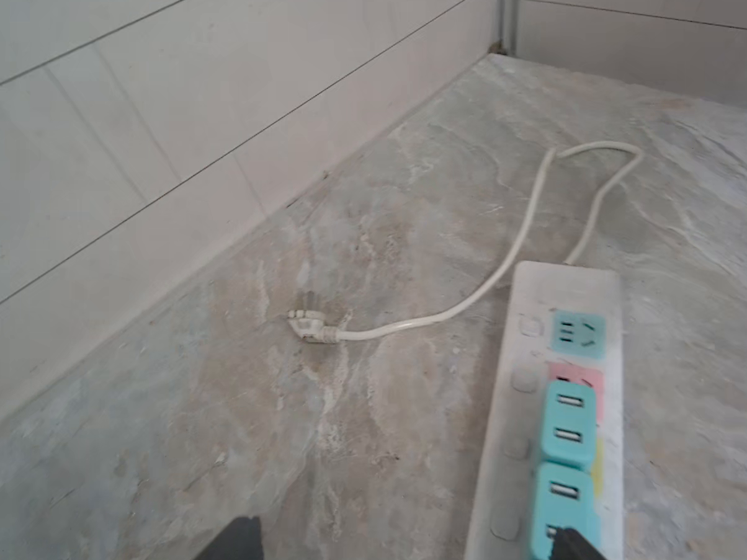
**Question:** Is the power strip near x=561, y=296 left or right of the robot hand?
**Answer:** Right!

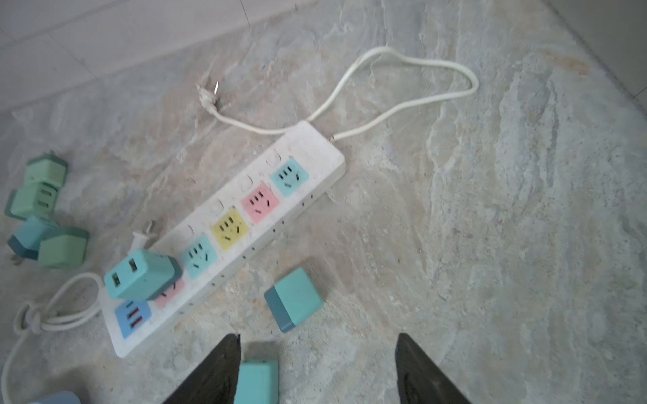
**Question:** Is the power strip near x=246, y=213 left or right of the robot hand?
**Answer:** Left!

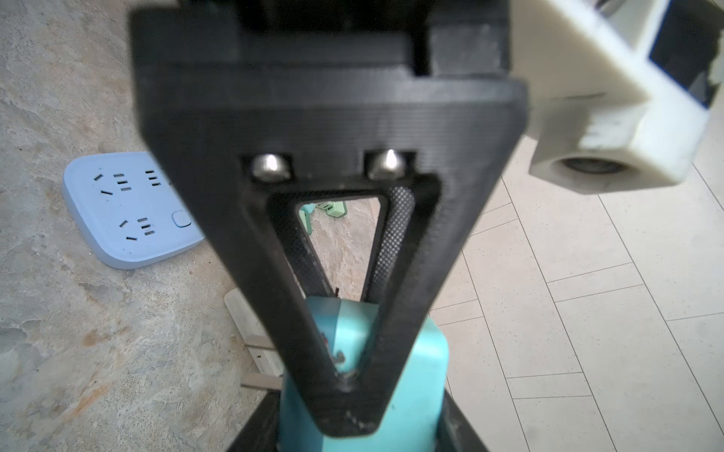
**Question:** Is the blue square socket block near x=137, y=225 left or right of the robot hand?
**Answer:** Left!

